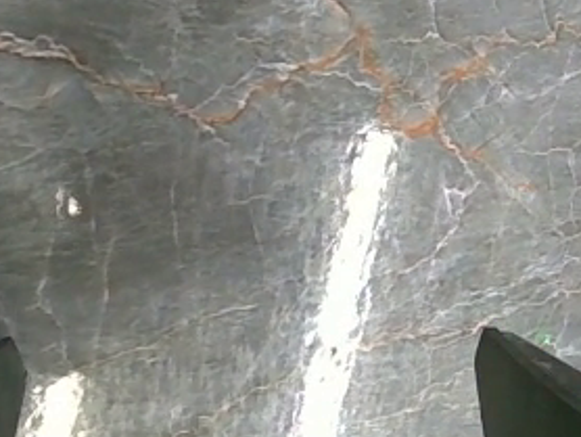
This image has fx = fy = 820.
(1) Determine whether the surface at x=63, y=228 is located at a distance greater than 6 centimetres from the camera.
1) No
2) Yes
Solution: 2
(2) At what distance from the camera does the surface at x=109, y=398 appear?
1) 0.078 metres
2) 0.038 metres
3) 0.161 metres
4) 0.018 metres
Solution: 3
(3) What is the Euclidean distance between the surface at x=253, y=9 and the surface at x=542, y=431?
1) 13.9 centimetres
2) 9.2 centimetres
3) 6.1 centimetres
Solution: 2
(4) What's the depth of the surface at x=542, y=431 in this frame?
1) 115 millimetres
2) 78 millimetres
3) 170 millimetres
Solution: 1
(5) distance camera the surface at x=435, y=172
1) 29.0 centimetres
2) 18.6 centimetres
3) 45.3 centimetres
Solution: 2
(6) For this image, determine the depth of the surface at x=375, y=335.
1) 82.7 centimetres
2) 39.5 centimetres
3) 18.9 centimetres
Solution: 3
